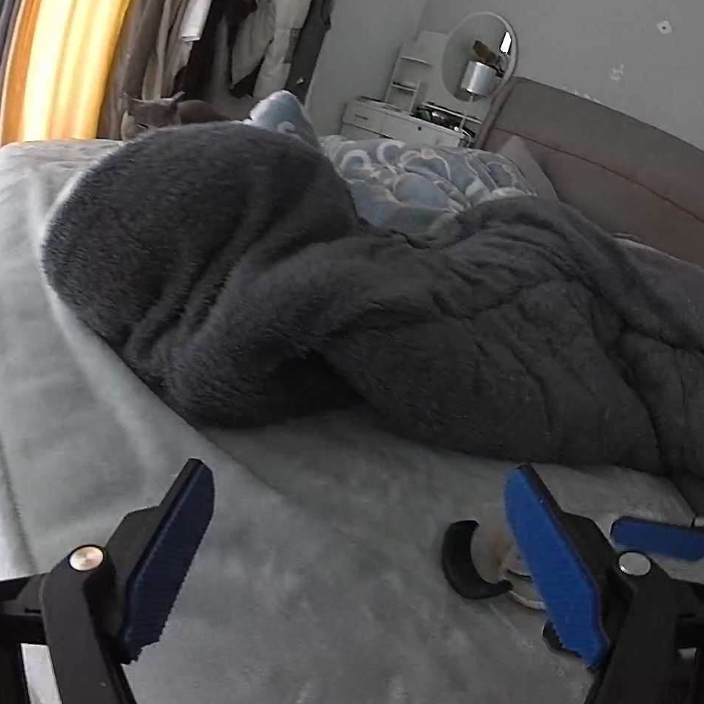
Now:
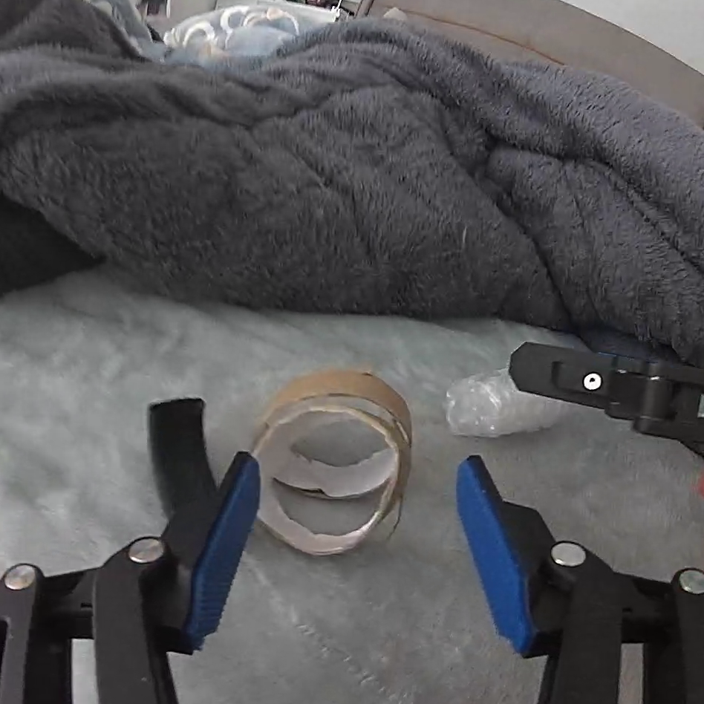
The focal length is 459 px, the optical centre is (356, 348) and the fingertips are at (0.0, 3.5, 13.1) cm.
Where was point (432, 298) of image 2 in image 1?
[580, 453]
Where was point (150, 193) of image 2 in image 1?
[438, 382]
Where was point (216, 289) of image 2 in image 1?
[454, 442]
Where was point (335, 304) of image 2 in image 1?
[521, 456]
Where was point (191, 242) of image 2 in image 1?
[454, 415]
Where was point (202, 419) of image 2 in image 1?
[472, 533]
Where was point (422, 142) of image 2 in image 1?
[584, 337]
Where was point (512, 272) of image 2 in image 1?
[633, 436]
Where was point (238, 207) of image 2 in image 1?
[481, 392]
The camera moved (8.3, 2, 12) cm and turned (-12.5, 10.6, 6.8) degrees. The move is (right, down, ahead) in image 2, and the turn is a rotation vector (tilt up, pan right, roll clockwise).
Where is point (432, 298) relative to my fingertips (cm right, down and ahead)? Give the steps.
Match in image 1: (580, 453)
Lens distortion: too large to triangulate
Estimated depth ~ 27.4 cm
Right of the camera = (x - centre x) * depth / focal length = (432 - 356) * 27.4 / 459 = 4.5 cm
Down from the camera = (y - centre y) * depth / focal length = (298 - 348) * 27.4 / 459 = -3.0 cm
Offset = (right, down, depth) - fingertips = (4.5, -3.0, 27.4) - (0.0, 3.5, 13.1) = (4.5, -6.5, 14.3) cm
Is that point where the fingertips would close? no
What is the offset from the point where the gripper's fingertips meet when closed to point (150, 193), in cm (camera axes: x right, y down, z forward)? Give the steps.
Match in image 1: (438, 382)
Lens distortion: too large to triangulate
Estimated depth ~ 17.2 cm
Right of the camera ~ -8.7 cm
Down from the camera ~ -6.5 cm
Offset = (right, down, depth) - fingertips = (-8.7, -6.5, 17.2) - (0.0, 3.5, 13.1) = (-8.7, -10.0, 4.1) cm
Is that point where the fingertips would close? no
